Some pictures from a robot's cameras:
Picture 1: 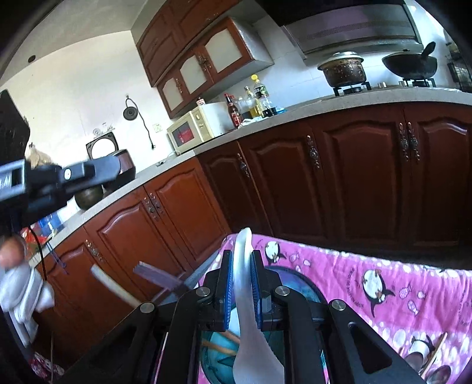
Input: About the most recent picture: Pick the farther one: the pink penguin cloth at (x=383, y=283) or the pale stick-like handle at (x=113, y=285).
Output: the pink penguin cloth
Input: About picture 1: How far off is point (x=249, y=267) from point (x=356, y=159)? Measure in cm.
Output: 70.3 cm
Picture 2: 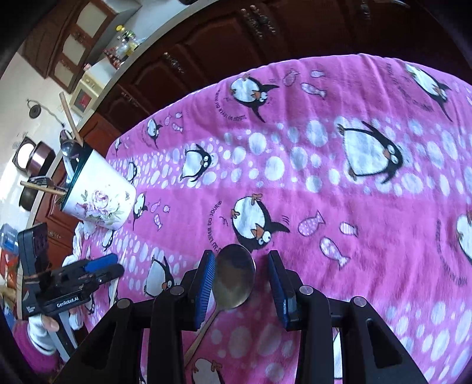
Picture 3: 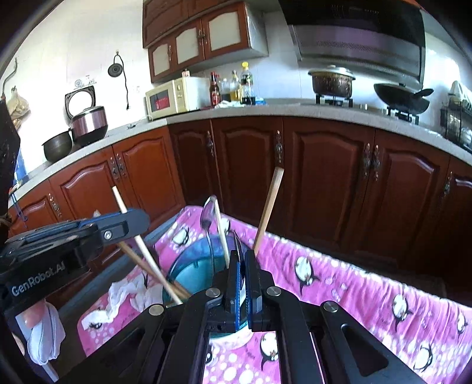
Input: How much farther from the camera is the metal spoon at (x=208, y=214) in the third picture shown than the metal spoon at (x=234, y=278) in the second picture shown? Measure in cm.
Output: 8.7 cm
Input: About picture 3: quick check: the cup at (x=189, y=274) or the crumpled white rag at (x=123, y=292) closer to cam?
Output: the cup
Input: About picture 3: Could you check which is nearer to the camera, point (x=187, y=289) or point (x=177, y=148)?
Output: point (x=187, y=289)
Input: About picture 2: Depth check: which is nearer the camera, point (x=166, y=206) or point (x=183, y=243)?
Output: point (x=183, y=243)
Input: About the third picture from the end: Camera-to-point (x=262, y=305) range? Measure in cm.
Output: 7.3 cm
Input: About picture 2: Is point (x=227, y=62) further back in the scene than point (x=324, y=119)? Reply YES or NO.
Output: YES
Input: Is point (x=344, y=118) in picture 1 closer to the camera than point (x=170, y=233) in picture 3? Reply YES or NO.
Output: NO
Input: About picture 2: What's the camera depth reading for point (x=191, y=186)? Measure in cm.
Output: 20.4 cm
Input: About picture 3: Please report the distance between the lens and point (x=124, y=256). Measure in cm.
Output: 104.4 cm
